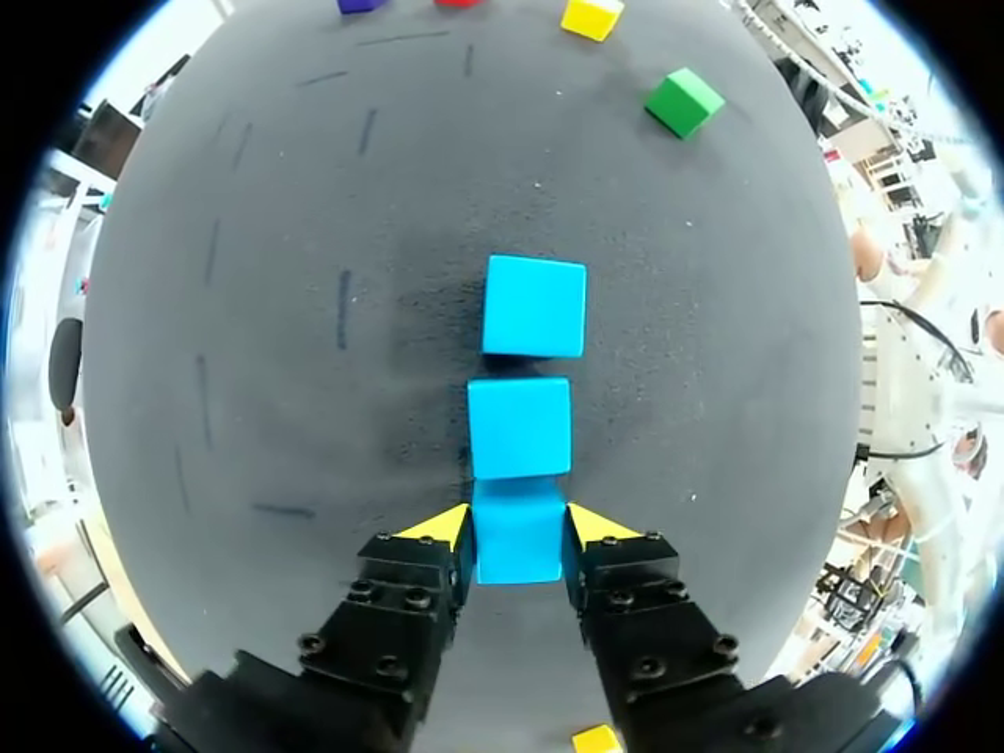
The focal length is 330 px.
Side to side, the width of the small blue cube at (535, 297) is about 3.0 cm.
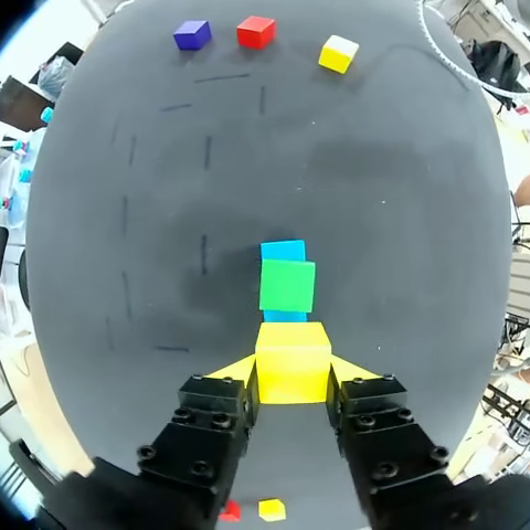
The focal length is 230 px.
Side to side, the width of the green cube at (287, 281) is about 3.0 cm.
